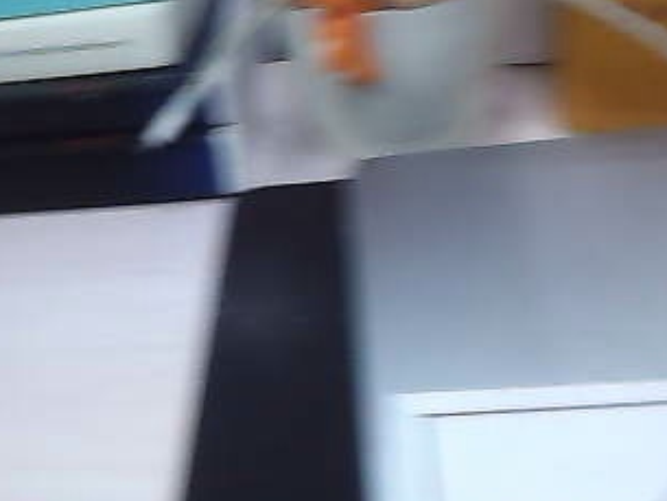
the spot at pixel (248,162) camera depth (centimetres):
43
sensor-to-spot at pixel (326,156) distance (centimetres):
44
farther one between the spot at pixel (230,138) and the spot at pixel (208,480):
spot at pixel (230,138)
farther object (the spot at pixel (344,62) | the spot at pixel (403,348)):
spot at pixel (344,62)
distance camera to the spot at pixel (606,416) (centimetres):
27
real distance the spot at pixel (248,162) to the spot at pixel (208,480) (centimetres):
18
